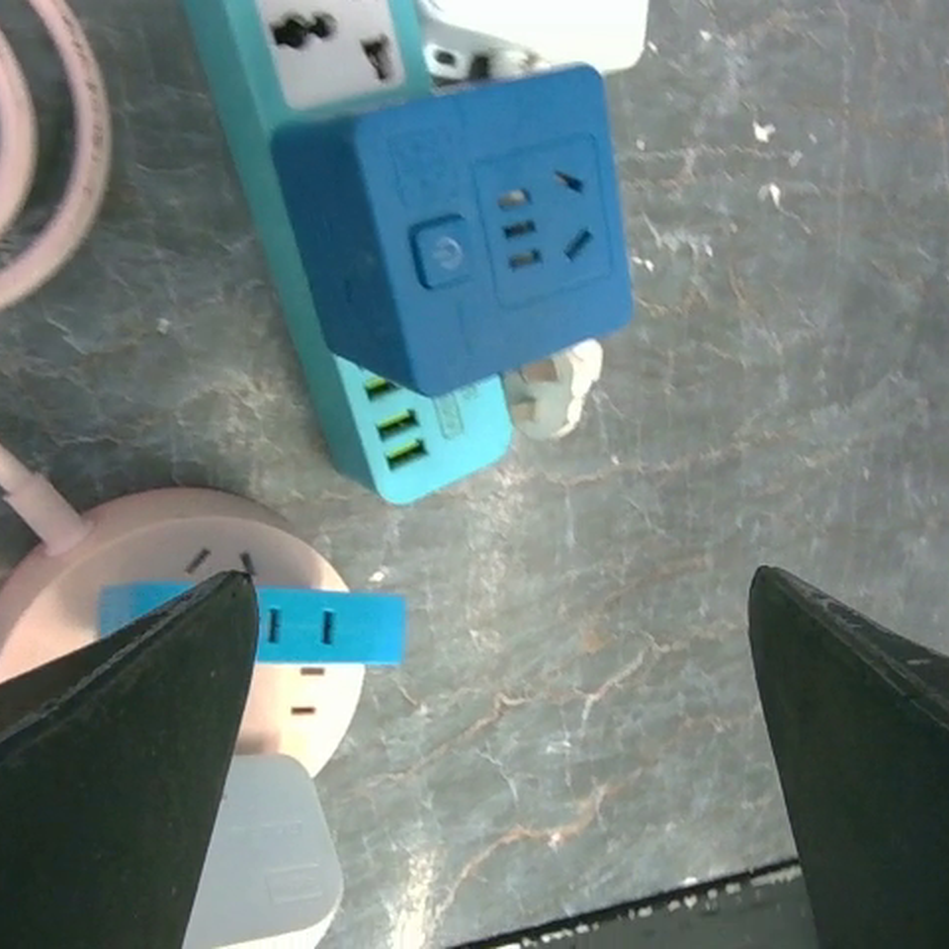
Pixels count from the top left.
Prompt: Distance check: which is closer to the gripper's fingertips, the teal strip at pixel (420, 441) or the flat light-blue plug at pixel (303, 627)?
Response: the flat light-blue plug

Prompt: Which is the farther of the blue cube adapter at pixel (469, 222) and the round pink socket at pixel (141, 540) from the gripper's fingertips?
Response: the round pink socket

